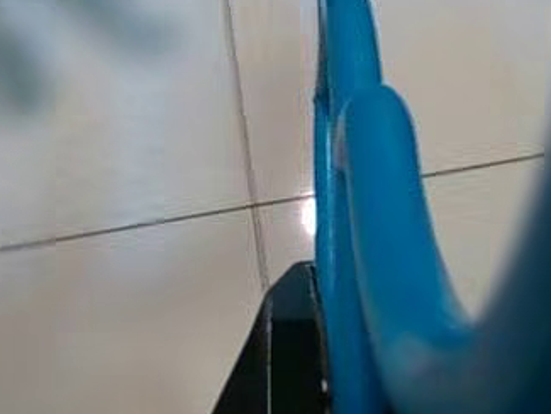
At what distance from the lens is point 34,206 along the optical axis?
801mm

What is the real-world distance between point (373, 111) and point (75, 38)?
86.6cm

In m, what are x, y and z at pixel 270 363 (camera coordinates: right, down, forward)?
(-0.001, 0.017, 0.074)

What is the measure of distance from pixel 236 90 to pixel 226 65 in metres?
0.038

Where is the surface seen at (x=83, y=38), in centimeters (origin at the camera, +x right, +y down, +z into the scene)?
(-24.6, -21.7, 87.1)

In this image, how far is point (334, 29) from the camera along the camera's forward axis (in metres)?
0.091

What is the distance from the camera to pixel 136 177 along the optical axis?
2.611ft

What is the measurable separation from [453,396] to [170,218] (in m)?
0.729

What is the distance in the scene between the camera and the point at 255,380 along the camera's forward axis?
0.245ft

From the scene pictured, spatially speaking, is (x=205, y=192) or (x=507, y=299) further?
(x=205, y=192)

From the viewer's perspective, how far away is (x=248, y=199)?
0.768m

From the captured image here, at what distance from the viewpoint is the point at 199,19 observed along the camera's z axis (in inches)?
33.77

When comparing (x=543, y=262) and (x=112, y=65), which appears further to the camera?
(x=112, y=65)

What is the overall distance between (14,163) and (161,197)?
195mm

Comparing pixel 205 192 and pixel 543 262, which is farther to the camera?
pixel 205 192

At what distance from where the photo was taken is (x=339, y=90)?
0.085m

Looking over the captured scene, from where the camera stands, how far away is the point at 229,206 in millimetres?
768

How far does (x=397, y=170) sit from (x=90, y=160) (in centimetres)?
78.0

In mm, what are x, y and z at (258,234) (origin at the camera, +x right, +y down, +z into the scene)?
(-19, 30, 754)

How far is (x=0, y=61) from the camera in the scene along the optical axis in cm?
87.5

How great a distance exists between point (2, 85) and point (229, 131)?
0.307 metres
